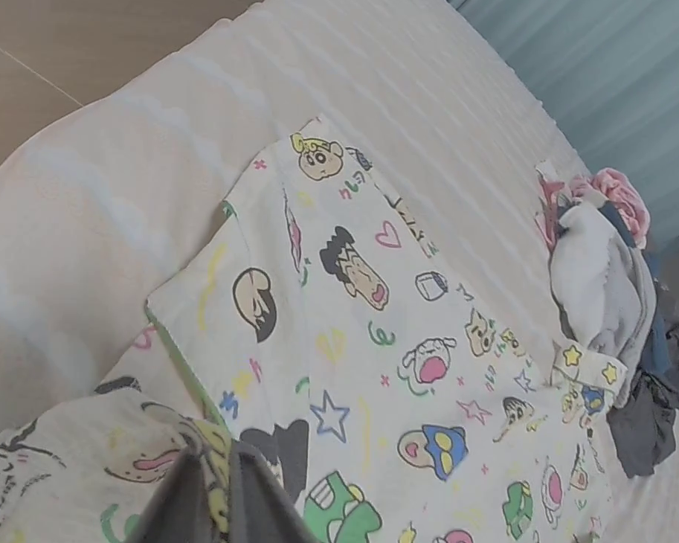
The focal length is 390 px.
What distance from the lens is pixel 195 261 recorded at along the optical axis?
17.9 cm

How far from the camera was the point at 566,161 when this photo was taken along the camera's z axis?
3.220ft

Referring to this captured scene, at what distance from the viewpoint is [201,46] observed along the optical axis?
287 mm

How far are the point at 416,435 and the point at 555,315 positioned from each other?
13.48 inches

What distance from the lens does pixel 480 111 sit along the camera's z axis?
2.086ft

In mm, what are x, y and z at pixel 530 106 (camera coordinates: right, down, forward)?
(533, -422, 987)

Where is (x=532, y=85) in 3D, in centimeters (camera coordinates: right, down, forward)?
(75.6, -66.6, 135.5)

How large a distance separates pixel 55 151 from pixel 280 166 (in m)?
0.149

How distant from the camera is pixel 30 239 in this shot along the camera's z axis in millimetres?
140

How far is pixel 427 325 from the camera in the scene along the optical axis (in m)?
0.294

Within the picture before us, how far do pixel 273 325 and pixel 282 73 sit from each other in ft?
0.784

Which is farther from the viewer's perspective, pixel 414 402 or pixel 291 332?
pixel 414 402

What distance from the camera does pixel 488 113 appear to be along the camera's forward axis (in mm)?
665

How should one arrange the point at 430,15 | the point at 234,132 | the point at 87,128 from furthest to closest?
the point at 430,15 → the point at 234,132 → the point at 87,128

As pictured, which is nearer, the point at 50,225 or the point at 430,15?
the point at 50,225

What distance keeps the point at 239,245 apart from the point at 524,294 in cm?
36.5

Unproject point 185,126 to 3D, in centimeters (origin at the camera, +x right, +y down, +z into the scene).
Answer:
(-9.7, -9.5, 22.7)

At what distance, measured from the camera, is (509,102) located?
32.33 inches

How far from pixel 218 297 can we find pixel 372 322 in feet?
0.385

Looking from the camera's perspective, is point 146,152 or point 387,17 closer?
point 146,152

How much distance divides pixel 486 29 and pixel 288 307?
4.746 feet

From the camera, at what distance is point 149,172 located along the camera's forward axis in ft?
0.643

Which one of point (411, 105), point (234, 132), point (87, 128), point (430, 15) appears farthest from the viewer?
point (430, 15)
